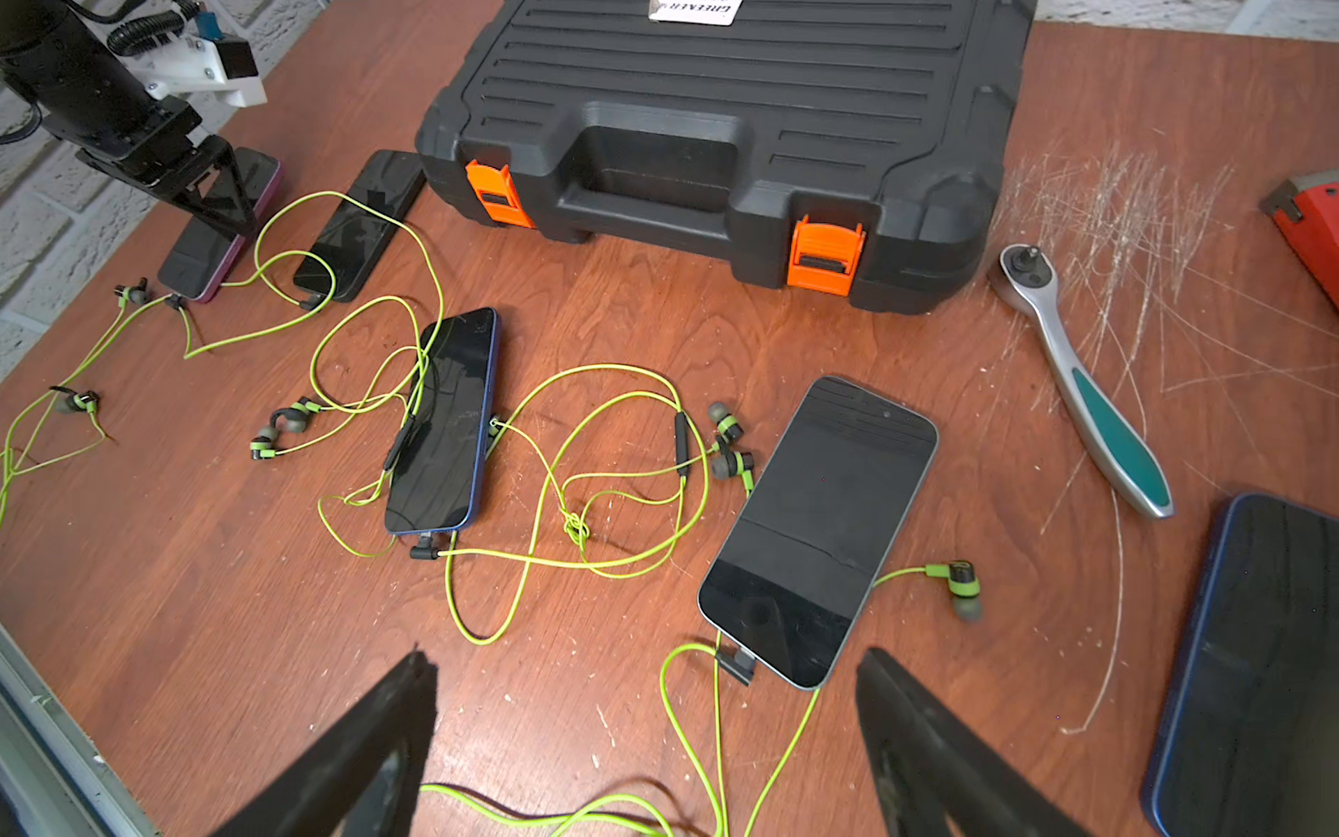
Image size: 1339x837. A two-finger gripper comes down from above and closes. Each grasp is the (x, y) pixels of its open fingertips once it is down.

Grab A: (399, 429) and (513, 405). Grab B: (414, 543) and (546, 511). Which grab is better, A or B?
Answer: A

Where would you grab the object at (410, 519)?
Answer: [[384, 488], [508, 458]]

